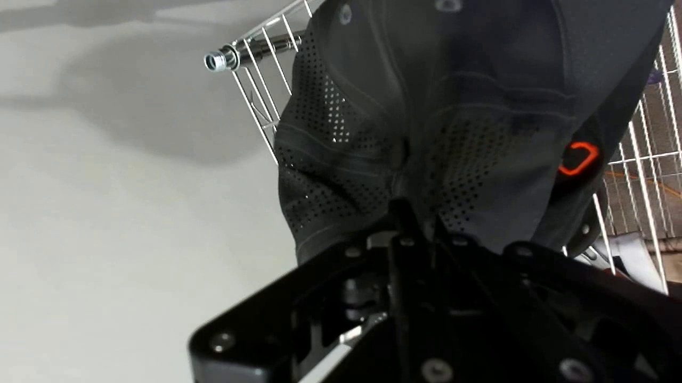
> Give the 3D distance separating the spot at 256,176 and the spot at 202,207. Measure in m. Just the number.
0.13
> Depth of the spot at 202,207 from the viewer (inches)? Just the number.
27
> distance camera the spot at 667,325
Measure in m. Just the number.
0.09
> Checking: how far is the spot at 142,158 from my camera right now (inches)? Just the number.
26
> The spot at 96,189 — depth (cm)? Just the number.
59
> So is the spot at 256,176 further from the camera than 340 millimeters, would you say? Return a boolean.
true
